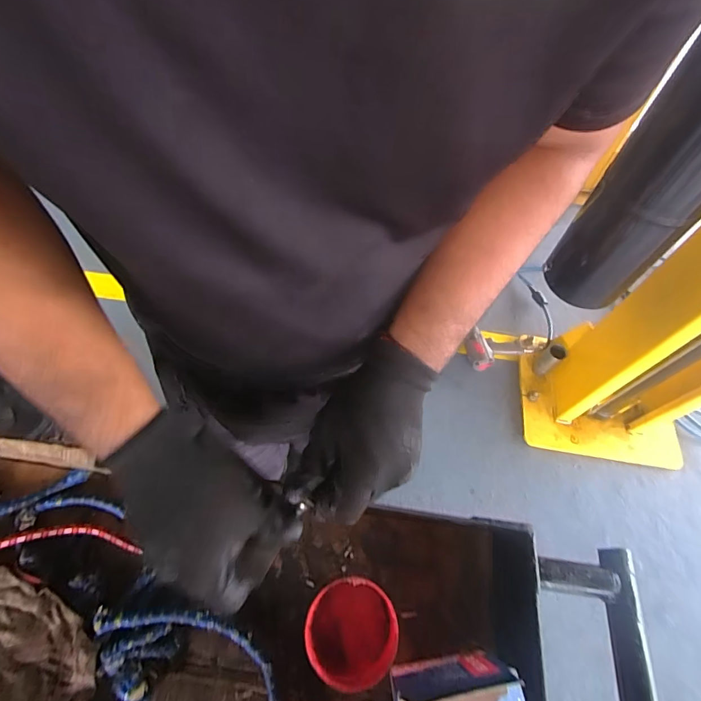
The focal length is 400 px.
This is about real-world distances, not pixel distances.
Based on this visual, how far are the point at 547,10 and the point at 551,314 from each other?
143.2 cm

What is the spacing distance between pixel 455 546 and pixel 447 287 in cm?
23.2

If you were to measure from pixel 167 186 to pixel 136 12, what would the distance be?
64mm

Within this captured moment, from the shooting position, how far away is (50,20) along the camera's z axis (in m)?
0.128

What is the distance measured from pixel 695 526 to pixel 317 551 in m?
1.486

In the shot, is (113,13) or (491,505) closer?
(113,13)

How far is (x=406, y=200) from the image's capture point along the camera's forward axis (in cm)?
22.4

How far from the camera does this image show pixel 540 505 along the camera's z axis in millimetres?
1244

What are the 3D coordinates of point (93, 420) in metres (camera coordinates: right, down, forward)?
(-0.155, 0.043, 0.243)

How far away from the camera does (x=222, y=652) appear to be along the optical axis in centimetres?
32.5

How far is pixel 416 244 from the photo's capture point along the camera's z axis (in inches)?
11.00

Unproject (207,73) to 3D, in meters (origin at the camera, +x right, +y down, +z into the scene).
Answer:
(-0.054, -0.105, 0.150)

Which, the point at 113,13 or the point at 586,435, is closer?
the point at 113,13

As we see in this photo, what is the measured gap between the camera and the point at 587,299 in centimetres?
87.7

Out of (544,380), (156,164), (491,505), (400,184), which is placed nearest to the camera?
(156,164)

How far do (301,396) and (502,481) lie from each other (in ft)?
3.520

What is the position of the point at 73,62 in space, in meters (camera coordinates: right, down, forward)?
(-0.096, -0.100, 0.138)

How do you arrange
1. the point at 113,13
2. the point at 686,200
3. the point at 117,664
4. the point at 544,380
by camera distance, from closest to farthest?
the point at 113,13 < the point at 117,664 < the point at 686,200 < the point at 544,380

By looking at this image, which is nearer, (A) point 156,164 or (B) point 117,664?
(A) point 156,164

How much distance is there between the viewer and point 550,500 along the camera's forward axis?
1.252 meters

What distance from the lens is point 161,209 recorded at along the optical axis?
19.3 cm

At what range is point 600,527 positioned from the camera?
1.249 m

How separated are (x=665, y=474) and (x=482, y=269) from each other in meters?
1.451
